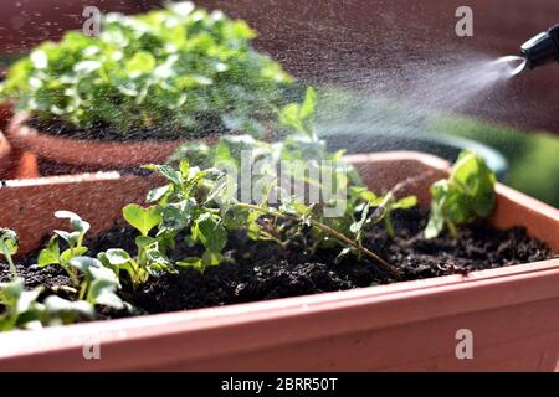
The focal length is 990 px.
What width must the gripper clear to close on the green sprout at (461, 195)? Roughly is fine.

2 inches.

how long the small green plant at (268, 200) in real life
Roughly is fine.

7 inches.

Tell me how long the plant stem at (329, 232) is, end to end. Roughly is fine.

5 inches.

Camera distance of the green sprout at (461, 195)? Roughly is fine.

31 inches.

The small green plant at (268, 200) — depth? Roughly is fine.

29 inches.

